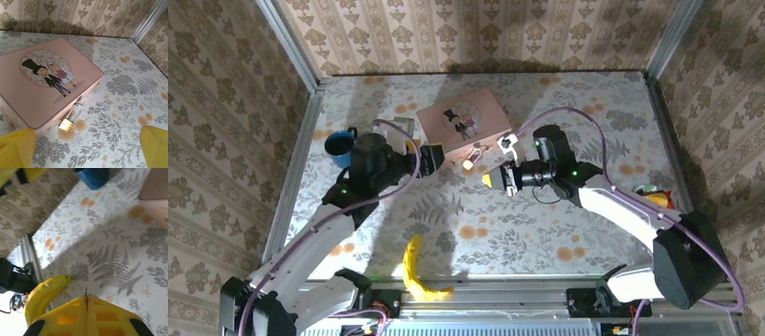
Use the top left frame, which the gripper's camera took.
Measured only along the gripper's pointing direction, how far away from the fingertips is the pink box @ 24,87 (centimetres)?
Roughly 16.3 cm.

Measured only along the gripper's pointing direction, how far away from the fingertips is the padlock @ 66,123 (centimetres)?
Roughly 17.5 cm.

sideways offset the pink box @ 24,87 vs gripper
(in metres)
0.119 m left.

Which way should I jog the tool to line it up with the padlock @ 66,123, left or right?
Left.

